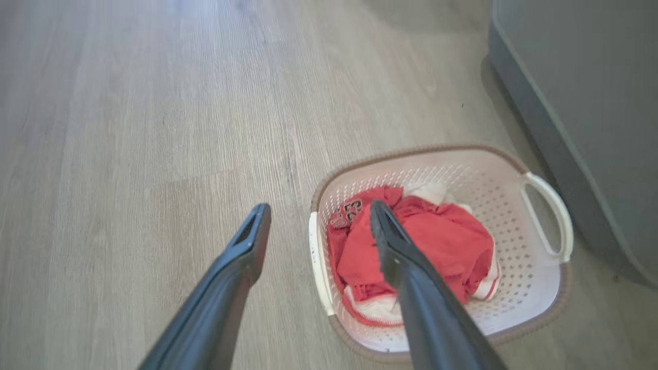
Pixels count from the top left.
camera distance: the point at (553, 48) less than the point at (82, 75)? Return a boolean.

true

the clothes near (442, 236) further from lens than the point at (132, 50)
Return a boolean.

false

Estimate depth: the point at (99, 271). Use centimetres.

42.9

Estimate the camera's range to the point at (475, 132). Use centimetres.

52.2

Tell me the distance from the viewpoint to the point at (274, 163). Use centimetres.

49.9

